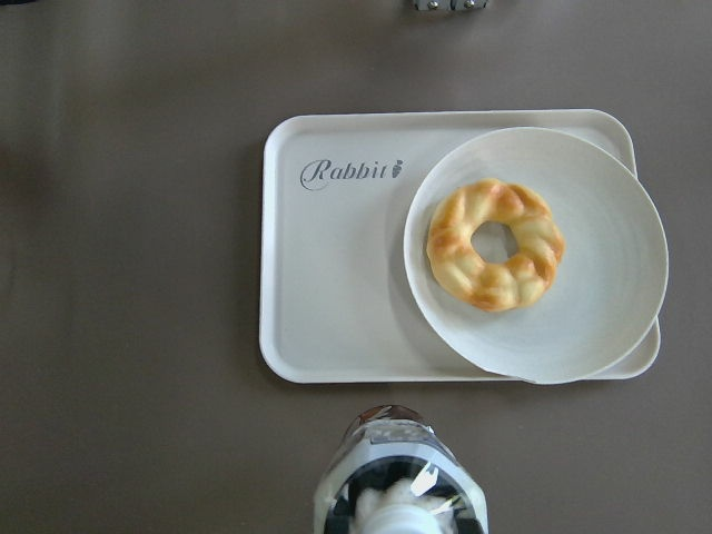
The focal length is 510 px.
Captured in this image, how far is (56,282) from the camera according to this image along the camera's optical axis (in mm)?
425

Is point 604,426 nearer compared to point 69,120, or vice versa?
point 604,426

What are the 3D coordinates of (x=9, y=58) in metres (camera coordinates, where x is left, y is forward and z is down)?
(0.321, 0.471, -0.191)

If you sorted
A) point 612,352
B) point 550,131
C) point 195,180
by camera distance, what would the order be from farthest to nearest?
point 195,180
point 550,131
point 612,352

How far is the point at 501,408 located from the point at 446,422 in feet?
0.141

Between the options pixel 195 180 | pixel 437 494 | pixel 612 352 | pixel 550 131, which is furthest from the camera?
pixel 195 180

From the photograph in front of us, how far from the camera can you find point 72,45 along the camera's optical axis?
473 mm

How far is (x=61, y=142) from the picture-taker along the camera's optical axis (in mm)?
452

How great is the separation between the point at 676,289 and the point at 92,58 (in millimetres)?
542

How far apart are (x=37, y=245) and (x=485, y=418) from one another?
393mm

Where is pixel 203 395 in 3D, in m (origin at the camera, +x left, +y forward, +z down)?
(0.121, 0.402, 0.102)

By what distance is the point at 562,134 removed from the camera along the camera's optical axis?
0.409 meters

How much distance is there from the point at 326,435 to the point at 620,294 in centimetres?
25.1

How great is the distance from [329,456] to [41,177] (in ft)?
1.118

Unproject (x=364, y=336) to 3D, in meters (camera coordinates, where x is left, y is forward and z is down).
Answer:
(-0.005, 0.406, 0.056)

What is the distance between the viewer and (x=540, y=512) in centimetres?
37.7

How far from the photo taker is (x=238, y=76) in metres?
0.461

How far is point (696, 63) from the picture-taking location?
0.451 metres

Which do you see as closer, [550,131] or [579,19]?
[550,131]

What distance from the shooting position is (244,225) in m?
0.431

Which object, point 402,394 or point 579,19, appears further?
point 579,19

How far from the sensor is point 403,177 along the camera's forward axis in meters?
0.435

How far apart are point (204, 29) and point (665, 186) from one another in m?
0.428
